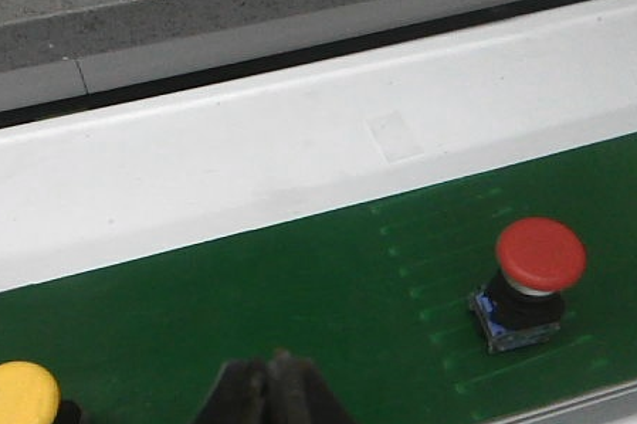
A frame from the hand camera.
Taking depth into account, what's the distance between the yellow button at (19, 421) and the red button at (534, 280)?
9.1 inches
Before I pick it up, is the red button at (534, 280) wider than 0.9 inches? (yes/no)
yes
